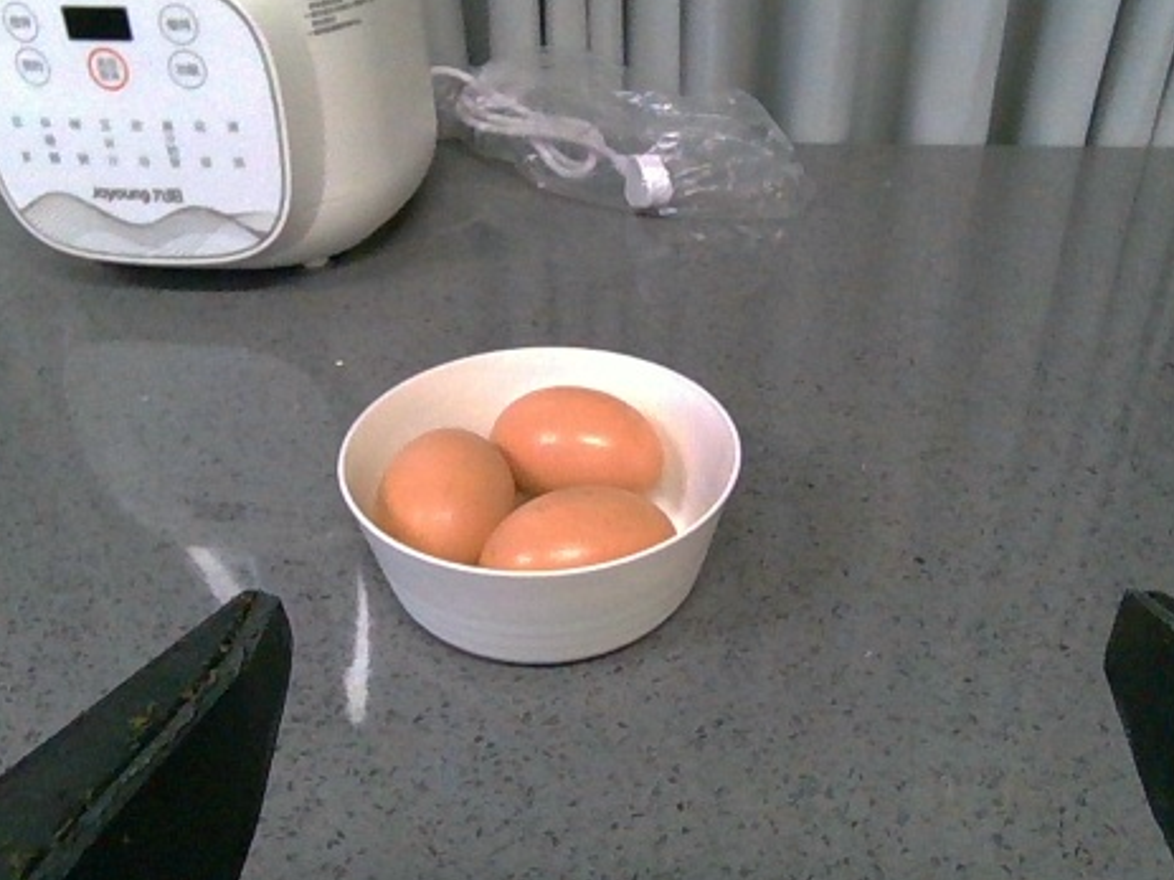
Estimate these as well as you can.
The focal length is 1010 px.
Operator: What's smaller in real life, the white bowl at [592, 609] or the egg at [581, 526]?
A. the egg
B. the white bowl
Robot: A
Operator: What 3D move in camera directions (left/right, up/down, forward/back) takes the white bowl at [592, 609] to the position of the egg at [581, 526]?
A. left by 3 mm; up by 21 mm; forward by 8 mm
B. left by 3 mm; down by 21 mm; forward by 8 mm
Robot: A
